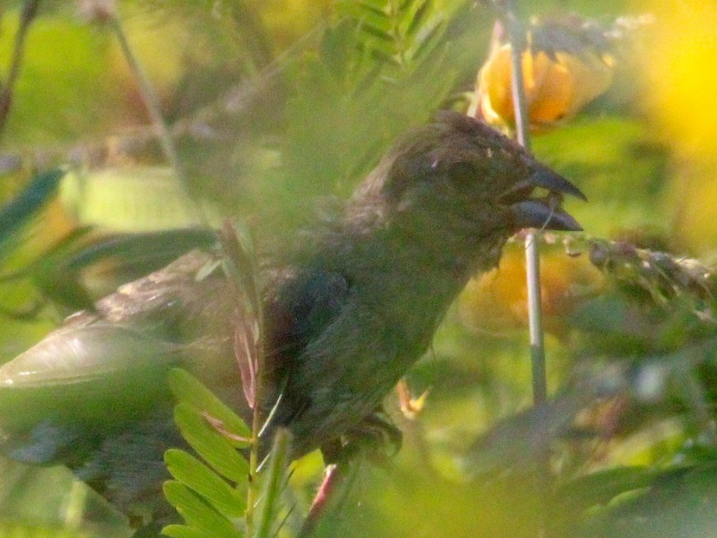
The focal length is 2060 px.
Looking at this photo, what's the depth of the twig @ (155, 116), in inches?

15.7 inches

